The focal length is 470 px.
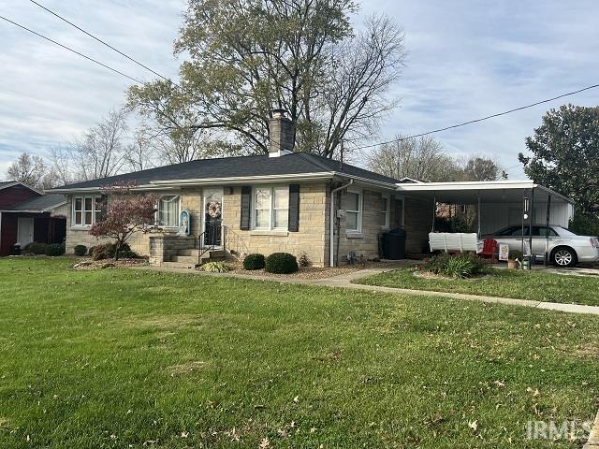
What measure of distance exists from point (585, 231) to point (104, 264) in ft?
73.9

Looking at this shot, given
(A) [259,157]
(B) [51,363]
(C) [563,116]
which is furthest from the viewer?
(C) [563,116]

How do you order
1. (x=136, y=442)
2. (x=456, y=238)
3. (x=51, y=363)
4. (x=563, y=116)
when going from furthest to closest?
(x=563, y=116) → (x=456, y=238) → (x=51, y=363) → (x=136, y=442)

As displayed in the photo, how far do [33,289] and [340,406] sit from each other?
8.82 m

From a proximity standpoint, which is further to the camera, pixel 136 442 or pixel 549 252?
pixel 549 252

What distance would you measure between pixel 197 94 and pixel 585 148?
85.2ft

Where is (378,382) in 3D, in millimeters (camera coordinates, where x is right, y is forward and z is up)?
(742, 4410, -1480)

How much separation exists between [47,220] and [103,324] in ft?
74.5

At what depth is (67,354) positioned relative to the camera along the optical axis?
17.1ft

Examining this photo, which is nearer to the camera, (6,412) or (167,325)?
(6,412)

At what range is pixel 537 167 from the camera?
106ft

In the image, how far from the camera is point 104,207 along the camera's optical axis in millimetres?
19234

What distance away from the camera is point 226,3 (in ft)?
94.5

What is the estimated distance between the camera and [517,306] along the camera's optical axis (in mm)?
8352

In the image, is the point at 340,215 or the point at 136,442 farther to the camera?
the point at 340,215

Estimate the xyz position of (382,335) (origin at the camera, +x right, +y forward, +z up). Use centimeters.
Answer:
(109, 620, -146)

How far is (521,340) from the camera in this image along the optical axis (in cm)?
604

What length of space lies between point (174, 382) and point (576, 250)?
14772 millimetres

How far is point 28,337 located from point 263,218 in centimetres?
1000

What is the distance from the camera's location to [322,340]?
591cm

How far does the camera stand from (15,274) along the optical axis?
43.3 feet

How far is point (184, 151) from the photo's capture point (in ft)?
134

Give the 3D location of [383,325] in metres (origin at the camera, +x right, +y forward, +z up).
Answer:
(1.21, 6.81, -1.46)
